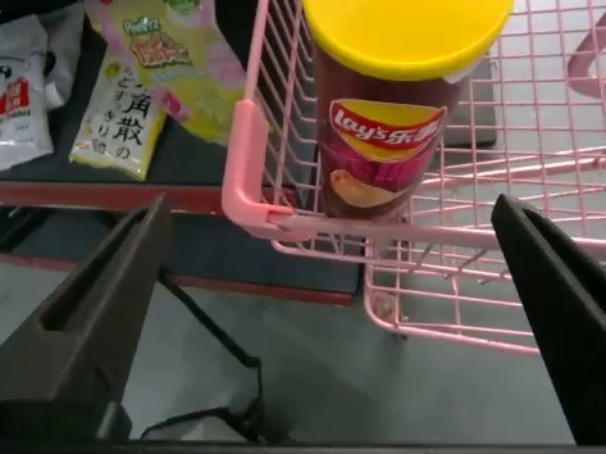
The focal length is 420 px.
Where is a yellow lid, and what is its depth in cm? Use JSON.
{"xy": [402, 36], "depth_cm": 13.0}
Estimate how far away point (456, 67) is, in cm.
13.1
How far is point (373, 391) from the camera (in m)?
0.880
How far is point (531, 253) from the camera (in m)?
0.104
